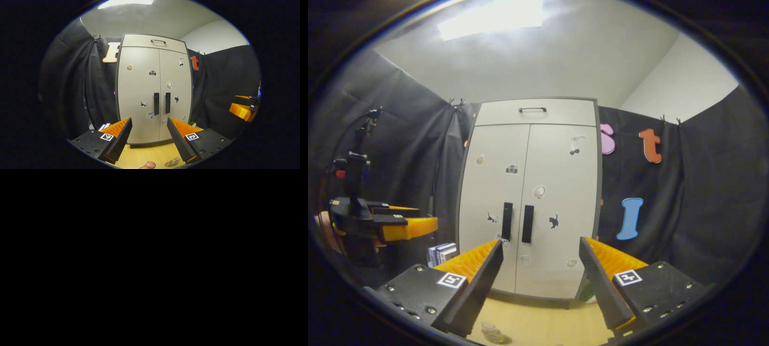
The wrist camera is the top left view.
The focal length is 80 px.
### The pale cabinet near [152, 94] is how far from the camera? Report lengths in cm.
41 cm

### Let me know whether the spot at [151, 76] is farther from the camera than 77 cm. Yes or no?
no

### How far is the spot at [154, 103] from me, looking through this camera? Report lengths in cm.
40 cm

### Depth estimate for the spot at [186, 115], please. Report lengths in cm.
45 cm

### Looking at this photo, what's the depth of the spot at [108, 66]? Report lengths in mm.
689 mm

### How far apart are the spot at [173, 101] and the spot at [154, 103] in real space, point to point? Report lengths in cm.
12 cm

